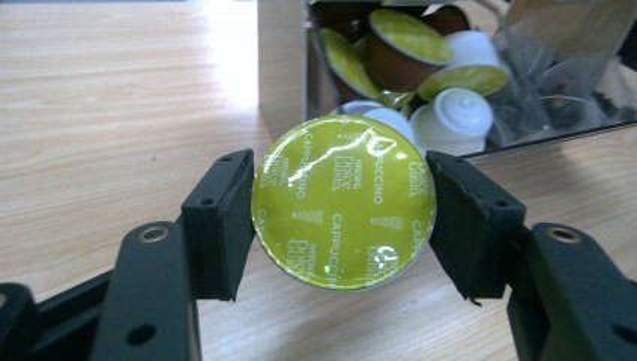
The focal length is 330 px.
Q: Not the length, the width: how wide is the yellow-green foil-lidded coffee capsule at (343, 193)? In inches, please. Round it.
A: 2 in.
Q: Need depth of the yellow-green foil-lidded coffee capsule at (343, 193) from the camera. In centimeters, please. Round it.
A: 9 cm.
